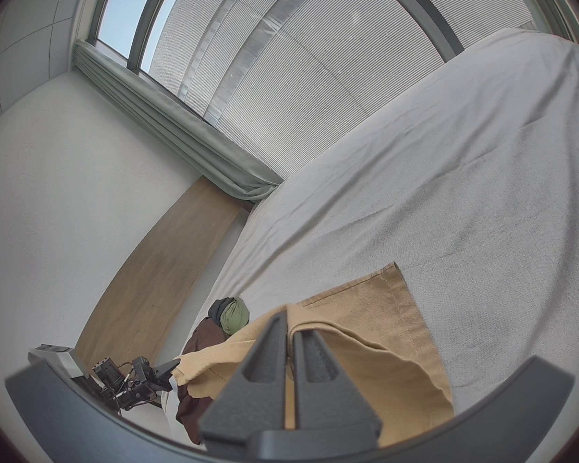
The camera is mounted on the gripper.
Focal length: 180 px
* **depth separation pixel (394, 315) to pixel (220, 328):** 30.1 cm.
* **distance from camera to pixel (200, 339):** 49.8 cm.
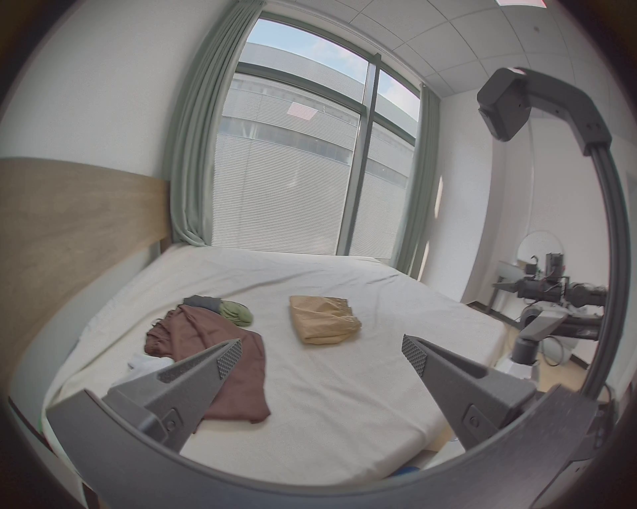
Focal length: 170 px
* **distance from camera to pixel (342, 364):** 44.7 cm.
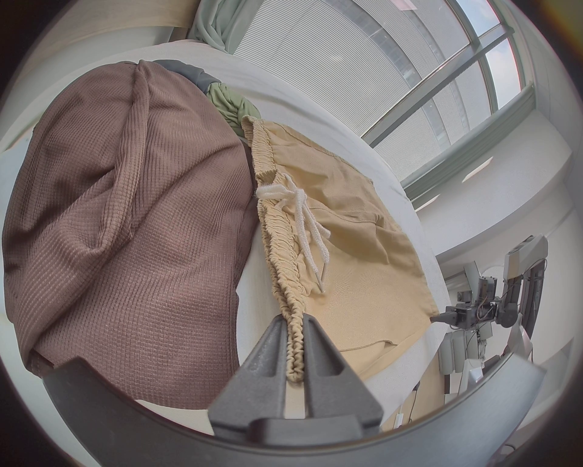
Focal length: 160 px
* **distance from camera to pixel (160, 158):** 9.3 cm.
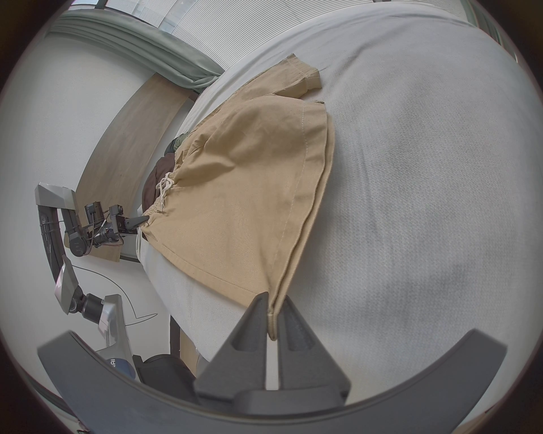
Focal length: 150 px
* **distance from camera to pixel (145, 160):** 76.2 cm.
